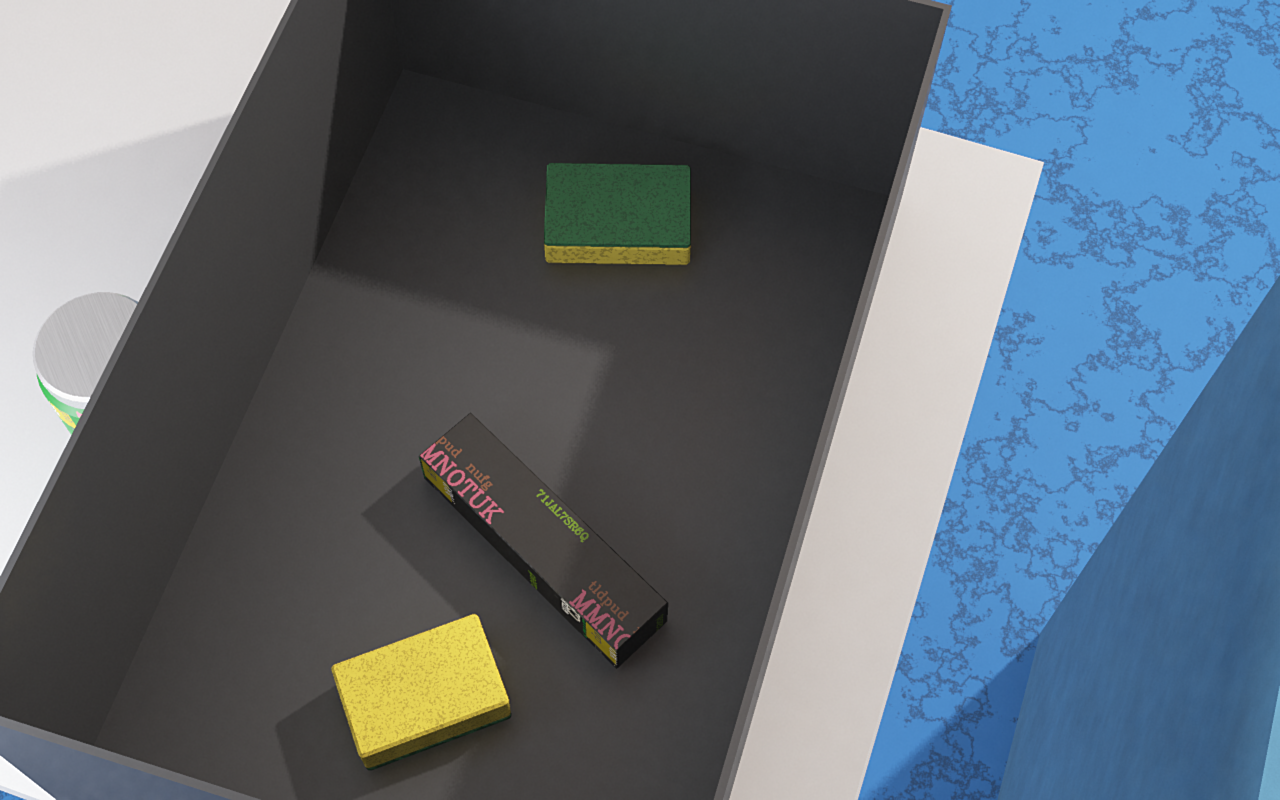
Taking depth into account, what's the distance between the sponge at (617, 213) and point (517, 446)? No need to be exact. approx 0.19 m
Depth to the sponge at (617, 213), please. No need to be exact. The sponge at (617, 213) sits about 1.24 m away.
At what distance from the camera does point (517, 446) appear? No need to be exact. I'd say 1.19 m.
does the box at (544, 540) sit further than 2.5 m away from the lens no
